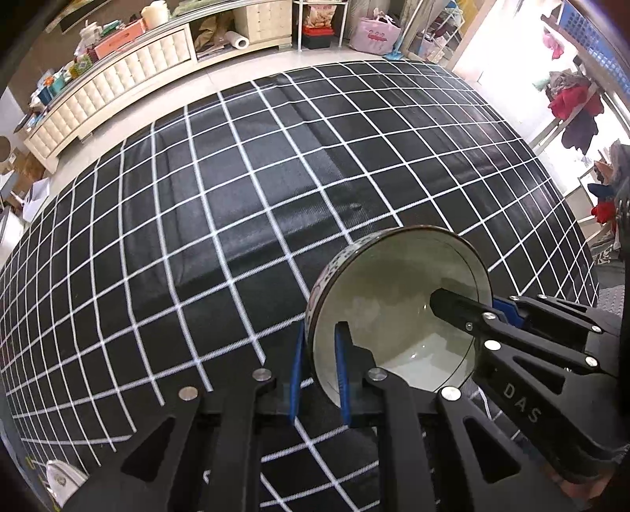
Prompt: Can you tell if the bowl at x=398, y=315 is more than 6.7 centimeters away from the camera? Return a boolean.
Response: true

Prompt: Estimate depth: pixel x=183, y=225. (Unit: centimeters)
Response: 19.5

Prompt: how far apart the bowl at x=398, y=315 and the cloth-covered worktop at x=236, y=197
(Unit: centimeters)
Response: 16.7

Prompt: For this image, is the cloth-covered worktop at x=236, y=197 less than 41 centimeters away from the camera? Return a boolean.
Response: true

